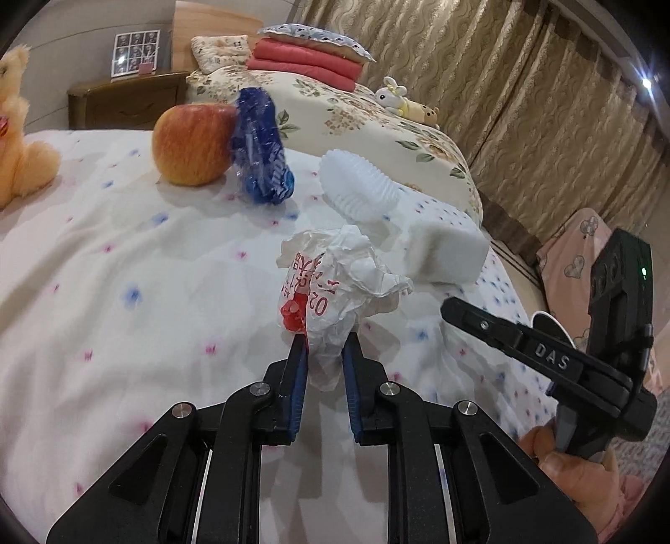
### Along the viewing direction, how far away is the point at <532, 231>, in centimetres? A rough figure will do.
157 centimetres

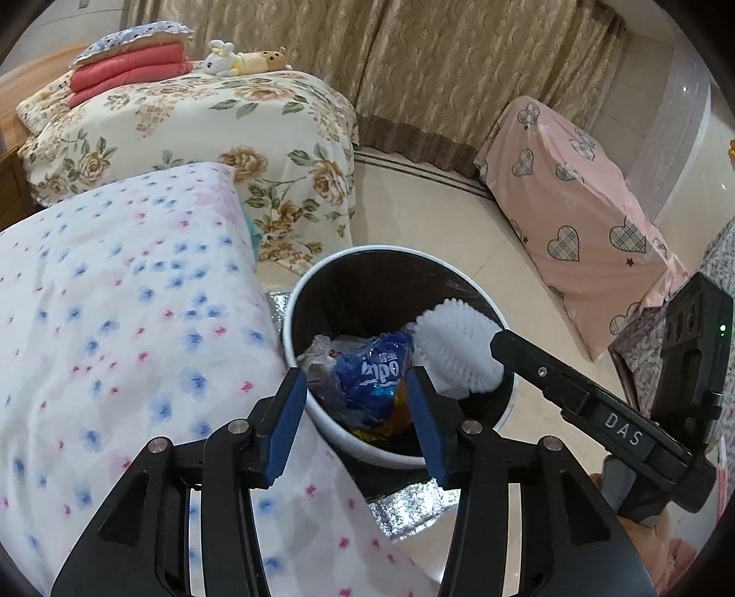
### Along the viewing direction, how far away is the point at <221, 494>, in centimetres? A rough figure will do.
5 centimetres

